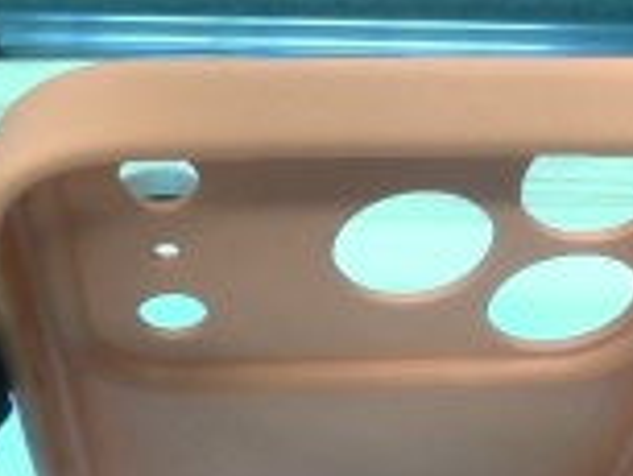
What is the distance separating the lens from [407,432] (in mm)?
98

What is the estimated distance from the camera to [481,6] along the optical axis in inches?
51.36

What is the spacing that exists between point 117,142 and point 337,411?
0.042 m

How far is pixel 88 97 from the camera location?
0.068m

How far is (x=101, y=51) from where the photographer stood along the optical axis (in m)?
1.247

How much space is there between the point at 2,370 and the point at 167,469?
0.97 inches

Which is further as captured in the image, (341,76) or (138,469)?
(138,469)

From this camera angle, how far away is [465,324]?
0.295 feet

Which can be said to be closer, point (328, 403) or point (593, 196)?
point (328, 403)

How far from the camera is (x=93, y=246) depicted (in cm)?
8.1

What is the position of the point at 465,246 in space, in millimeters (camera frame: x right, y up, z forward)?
(50, -2, 307)

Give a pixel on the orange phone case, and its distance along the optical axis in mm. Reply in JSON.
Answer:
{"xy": [382, 358], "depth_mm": 93}

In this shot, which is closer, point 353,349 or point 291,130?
point 291,130

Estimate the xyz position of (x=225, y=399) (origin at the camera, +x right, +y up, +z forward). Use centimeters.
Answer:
(-0.9, -1.6, 9.3)

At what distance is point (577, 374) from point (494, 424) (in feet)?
0.034

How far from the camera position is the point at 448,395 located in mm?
94

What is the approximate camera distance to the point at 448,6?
130.4cm

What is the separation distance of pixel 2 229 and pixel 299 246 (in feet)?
0.085
